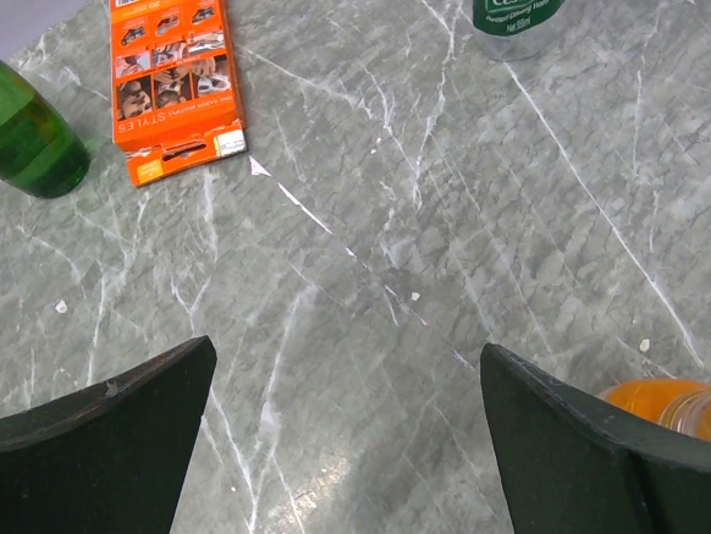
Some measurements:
do i go right to grab the stubby translucent plastic bottle at pixel <513, 29>?
A. No B. Yes
Answer: B
From the wrist camera, does the orange bottle at pixel <692, 408> show up left or right of the gripper?
A. right B. left
Answer: A
How far must the end effector move forward until its tips are level with the orange snack box at pixel <176, 97>?
A. 17.7 inches B. 10.8 inches C. 47.1 inches D. 28.9 inches
Answer: B
Checking: how far is the stubby grey-green bottle at pixel <27, 146> from my camera right now?
A. 26.2 inches B. 13.4 inches C. 6.8 inches
Answer: B
What's the depth to the orange bottle at pixel <692, 408>?
A. 1.4 inches B. 6.8 inches C. 2.4 inches D. 4.0 inches
Answer: B
